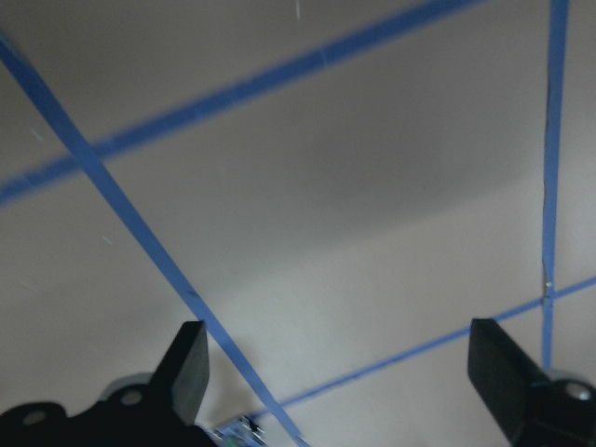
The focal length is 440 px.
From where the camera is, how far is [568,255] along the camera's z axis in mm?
316

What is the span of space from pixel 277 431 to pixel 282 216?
0.206 metres

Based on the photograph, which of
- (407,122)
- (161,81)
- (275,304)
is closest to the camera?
(161,81)

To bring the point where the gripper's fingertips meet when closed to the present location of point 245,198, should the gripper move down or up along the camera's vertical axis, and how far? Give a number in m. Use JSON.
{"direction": "up", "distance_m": 0.052}

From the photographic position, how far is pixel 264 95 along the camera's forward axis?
0.215 metres

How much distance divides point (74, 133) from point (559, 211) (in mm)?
295

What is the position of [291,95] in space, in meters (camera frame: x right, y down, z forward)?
(-0.007, -0.063, 0.217)

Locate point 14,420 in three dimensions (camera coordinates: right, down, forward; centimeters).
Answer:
(-6.1, 4.1, 9.0)

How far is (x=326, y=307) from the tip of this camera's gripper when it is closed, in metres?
0.140

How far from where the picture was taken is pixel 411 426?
0.393m

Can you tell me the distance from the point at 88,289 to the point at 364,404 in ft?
0.773

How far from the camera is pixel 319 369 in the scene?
0.330 m

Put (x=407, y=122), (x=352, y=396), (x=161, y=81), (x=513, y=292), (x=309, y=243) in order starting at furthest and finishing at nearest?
(x=352, y=396) > (x=513, y=292) > (x=309, y=243) > (x=407, y=122) > (x=161, y=81)

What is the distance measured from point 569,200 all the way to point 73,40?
11.84 inches

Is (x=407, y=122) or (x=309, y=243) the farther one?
(x=309, y=243)

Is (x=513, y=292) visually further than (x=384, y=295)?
Yes

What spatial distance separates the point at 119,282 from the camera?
257 mm

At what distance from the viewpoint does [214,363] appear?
0.307 metres

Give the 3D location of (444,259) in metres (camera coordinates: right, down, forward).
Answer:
(0.094, 0.025, 0.295)

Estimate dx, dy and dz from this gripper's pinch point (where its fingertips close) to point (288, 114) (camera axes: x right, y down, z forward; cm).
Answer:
(-2.0, -9.4, 6.3)

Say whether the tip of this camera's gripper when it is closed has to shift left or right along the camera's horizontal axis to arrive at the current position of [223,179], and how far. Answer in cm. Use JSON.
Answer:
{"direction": "left", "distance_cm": 5.6}

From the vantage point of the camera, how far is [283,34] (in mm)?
201

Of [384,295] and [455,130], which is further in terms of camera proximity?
[384,295]

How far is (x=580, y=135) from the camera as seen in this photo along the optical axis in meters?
0.263

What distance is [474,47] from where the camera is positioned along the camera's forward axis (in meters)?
0.222

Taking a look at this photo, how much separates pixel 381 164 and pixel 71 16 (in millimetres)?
165

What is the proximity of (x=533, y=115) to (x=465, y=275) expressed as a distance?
0.379ft
